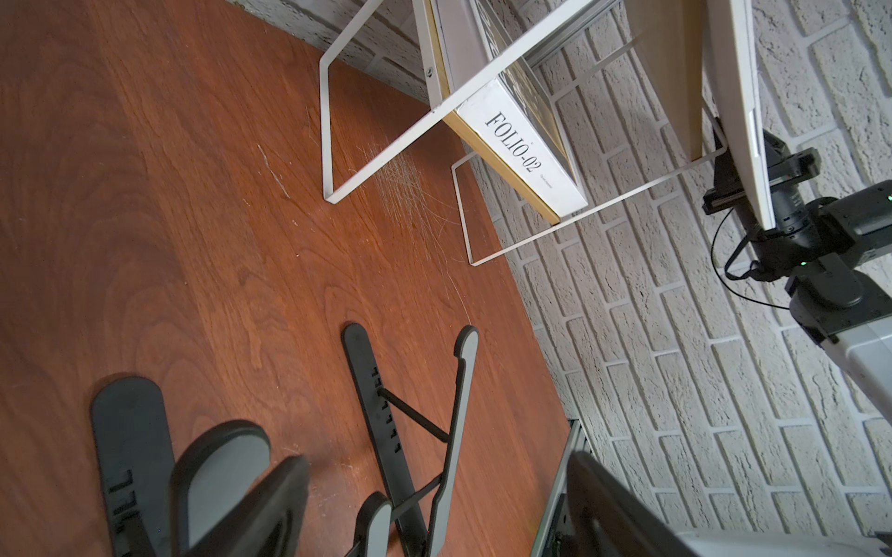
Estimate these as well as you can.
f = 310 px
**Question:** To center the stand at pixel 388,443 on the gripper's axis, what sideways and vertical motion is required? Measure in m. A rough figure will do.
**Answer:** 0.05 left; 0.18 down

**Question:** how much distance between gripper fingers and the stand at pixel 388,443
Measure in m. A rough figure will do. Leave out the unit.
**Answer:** 0.23

